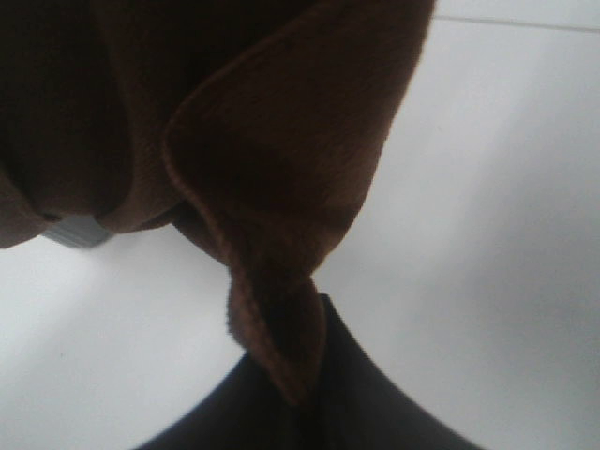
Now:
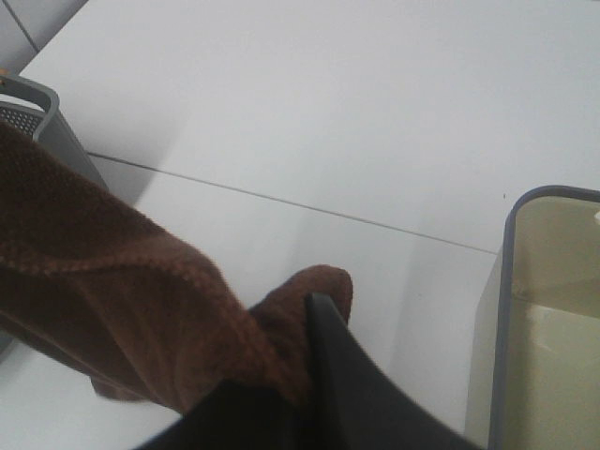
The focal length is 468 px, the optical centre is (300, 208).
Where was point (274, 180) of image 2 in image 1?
out of view
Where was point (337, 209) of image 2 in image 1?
out of view
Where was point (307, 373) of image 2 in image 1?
on the gripper
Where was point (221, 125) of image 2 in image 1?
out of view
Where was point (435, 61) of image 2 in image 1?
out of view
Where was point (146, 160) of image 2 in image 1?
out of view
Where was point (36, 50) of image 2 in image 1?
out of view
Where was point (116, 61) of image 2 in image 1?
out of view
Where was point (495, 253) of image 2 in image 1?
out of view
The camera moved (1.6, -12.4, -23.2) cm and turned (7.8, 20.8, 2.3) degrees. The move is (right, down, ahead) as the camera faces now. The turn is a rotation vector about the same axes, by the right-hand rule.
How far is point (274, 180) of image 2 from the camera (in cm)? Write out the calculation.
Match in image 1: out of view, so can't triangulate
Estimated depth: about 70.9 cm
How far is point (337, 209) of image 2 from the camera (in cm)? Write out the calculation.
Match in image 1: out of view, so can't triangulate
Estimated depth: about 67.3 cm
